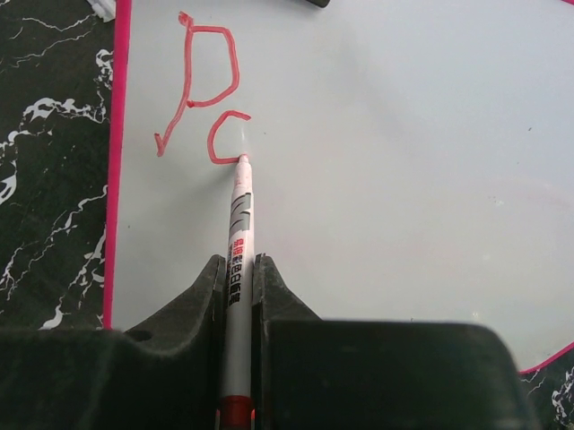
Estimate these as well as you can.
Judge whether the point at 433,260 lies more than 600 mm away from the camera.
no
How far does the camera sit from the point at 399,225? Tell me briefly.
It's roughly 247 mm from the lens.
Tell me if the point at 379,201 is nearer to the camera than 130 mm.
no
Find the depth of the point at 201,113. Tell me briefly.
Maybe 181 mm.
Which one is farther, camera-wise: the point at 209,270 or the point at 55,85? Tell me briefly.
The point at 55,85 is farther.
